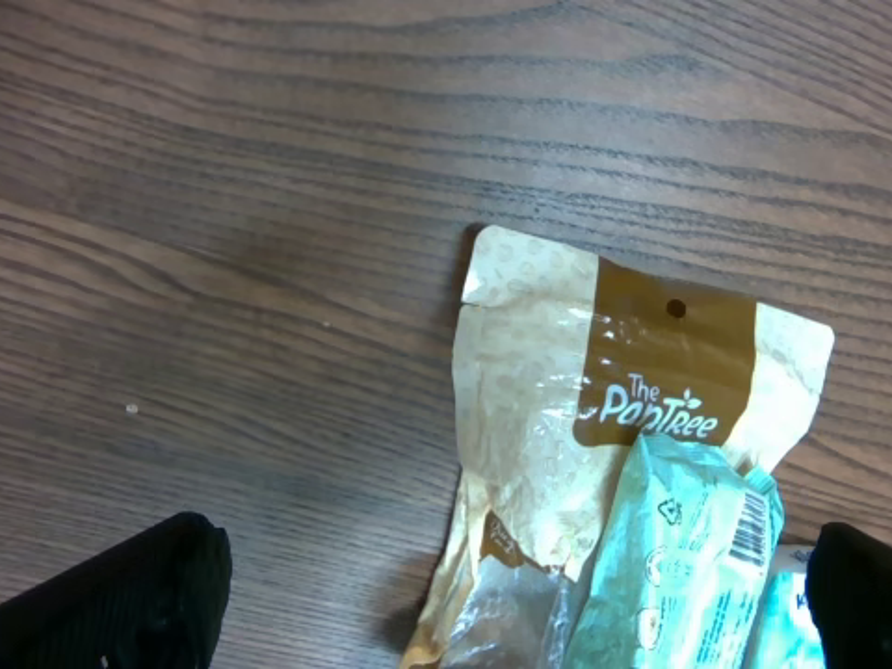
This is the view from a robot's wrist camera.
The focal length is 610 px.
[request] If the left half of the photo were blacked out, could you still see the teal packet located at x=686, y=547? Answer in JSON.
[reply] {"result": "yes"}
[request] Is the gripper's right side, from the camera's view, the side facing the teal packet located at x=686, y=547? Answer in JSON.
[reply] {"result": "yes"}
